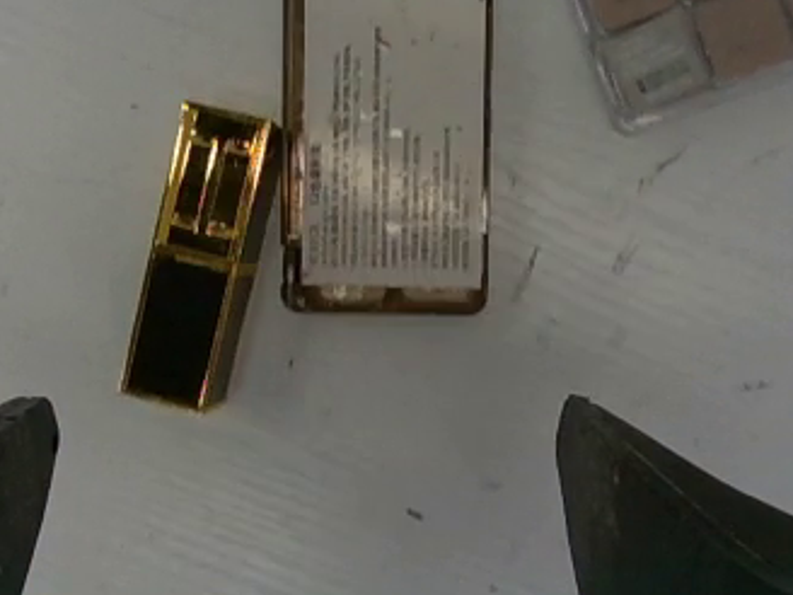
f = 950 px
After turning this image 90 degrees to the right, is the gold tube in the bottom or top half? top
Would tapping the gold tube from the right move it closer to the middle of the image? no
